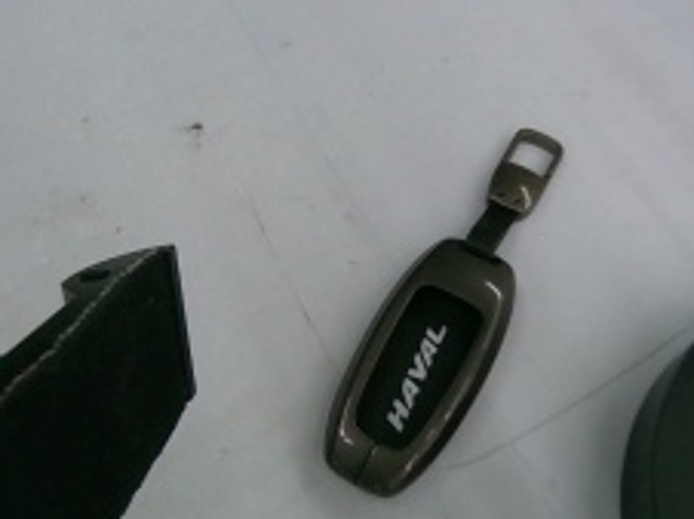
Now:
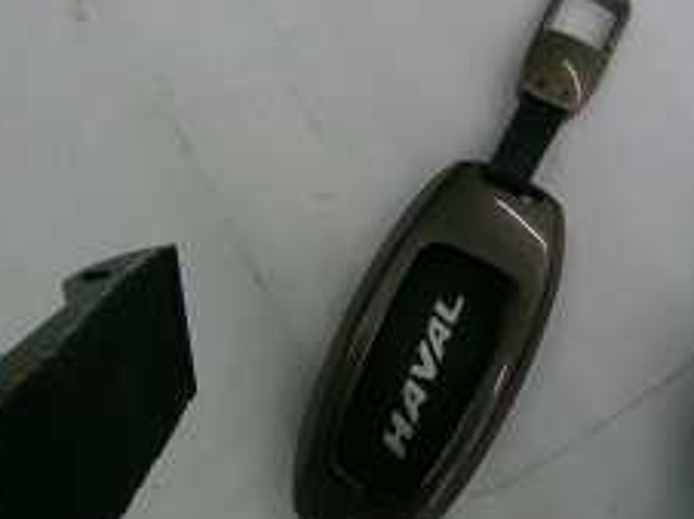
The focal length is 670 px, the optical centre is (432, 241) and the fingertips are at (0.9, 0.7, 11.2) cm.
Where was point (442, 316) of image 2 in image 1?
[431, 338]
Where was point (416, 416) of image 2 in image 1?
[411, 403]
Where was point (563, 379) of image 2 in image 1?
[515, 389]
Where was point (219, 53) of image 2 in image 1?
[287, 171]
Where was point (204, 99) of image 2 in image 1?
[275, 199]
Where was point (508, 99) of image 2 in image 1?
[479, 204]
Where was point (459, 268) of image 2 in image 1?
[444, 305]
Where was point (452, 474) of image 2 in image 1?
[433, 437]
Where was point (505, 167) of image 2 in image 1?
[476, 243]
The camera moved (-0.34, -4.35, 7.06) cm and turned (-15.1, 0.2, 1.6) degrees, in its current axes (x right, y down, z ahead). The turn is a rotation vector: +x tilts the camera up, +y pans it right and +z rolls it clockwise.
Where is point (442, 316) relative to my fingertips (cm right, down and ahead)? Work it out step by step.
In image 1: (431, 338)
Lens distortion: small
Without the rotation = (431, 338) rotated by (15.1, -0.2, -1.6) degrees = (429, 160)
Shift in y = 160 - 316 = -156 px
Pixels from centre = 160 - 241 = -81 px
Depth = (focal length · move down - pixels from centre · move ahead) / shift = (670 · (-4.35) - (-81) · 7.06) / (-156) = (-2914.5 - (-571.86)) / (-156) = -2342.64 / (-156) = 15.0 cm
Right of the camera = (x - centre x) · depth / focal length = (442 - 432) · 15.0 / 670 = 0.2 cm
Down from the camera = (y - centre y) · depth / focal length = (316 - 241) · 15.0 / 670 = 1.7 cm
From the fingertips = (right, down, depth) - fingertips = (0.2, 1.7, 15.0) - (0.9, 0.7, 11.2) = (-0.7, 1.0, 3.8) cm
Between the fingers? no
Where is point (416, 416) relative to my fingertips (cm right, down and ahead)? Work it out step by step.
In image 1: (411, 403)
Lens distortion: small
Without the rotation = (411, 403) rotated by (15.1, -0.2, -1.6) degrees = (411, 224)
Shift in y = 224 - 416 = -192 px
Pixels from centre = 224 - 241 = -17 px
Depth = (focal length · move down - pixels from centre · move ahead) / shift = (670 · (-4.35) - (-17) · 7.06) / (-192) = (-2914.5 - (-120.02)) / (-192) = -2794.48 / (-192) = 14.6 cm
Right of the camera = (x - centre x) · depth / focal length = (416 - 432) · 14.6 / 670 = -0.3 cm
Down from the camera = (y - centre y) · depth / focal length = (416 - 241) · 14.6 / 670 = 3.8 cm
From the fingertips = (right, down, depth) - fingertips = (-0.3, 3.8, 14.6) - (0.9, 0.7, 11.2) = (-1.2, 3.1, 3.4) cm
Between the fingers? no
